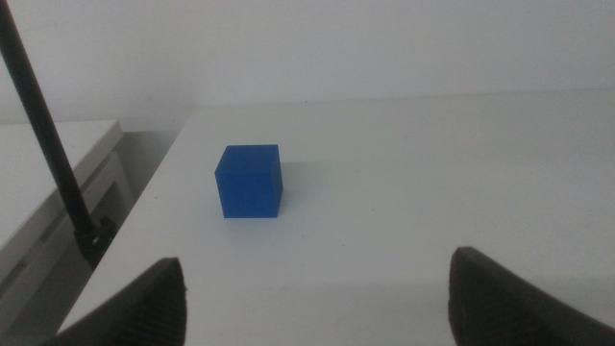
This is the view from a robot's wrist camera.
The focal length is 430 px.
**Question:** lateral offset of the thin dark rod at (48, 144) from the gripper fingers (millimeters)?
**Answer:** Just about 248 millimeters to the left.

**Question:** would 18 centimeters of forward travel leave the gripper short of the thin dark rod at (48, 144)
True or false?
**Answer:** true

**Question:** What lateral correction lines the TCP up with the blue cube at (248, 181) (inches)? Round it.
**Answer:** My estimate is 2 inches to the left.

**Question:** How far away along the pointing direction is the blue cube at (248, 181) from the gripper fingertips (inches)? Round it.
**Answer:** That'd be 10 inches.

